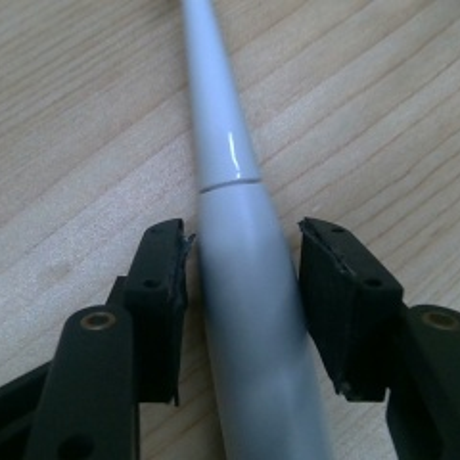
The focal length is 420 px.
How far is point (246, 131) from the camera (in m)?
0.095
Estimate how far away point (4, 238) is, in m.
0.111
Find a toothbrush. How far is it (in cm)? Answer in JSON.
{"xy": [253, 307], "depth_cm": 8.3}
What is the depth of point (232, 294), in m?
0.084
